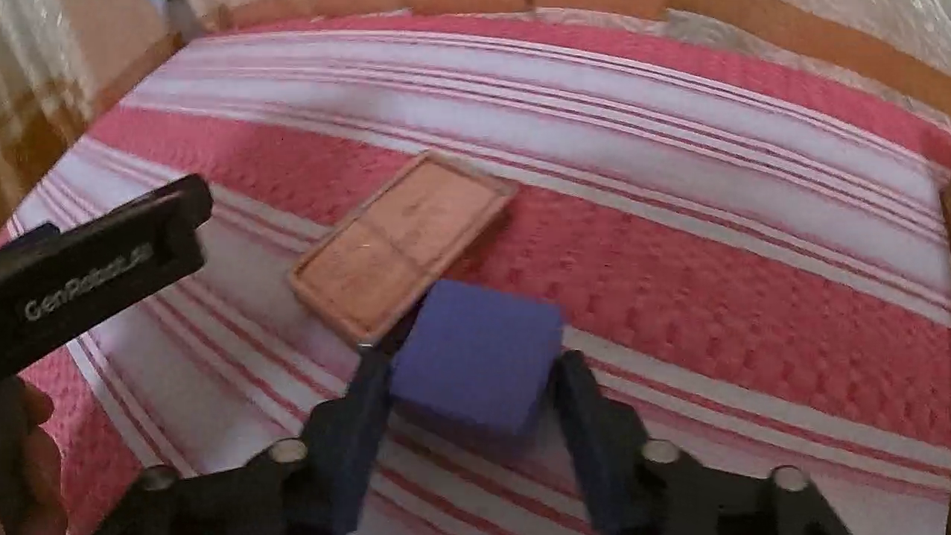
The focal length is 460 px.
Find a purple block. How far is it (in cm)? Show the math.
Position in the image: (479, 352)
Endpoints: (411, 332), (547, 376)
Size in pixels = sqrt((547 - 411)^2 + (376 - 332)^2) = 143 px
True size ≈ 3.7 cm
Distance from the camera = focal length * true size / size in pixels = 460 * 3.7 / 143 = 11.9 cm
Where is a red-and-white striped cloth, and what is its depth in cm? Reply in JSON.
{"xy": [731, 227], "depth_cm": 15.2}
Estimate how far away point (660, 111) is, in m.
0.202
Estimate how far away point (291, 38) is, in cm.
33.6
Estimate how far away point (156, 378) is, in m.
0.143
